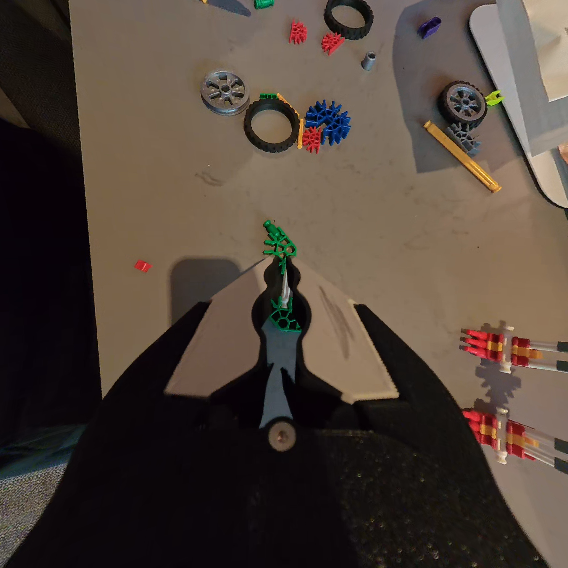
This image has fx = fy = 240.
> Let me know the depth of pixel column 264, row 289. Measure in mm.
It's roughly 104 millimeters from the lens.
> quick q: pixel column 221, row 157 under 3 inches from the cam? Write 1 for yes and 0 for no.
0
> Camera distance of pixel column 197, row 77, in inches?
It's 7.7 inches away.
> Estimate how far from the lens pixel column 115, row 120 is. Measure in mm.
Roughly 180 millimeters.
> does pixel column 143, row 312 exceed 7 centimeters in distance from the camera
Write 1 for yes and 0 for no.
1
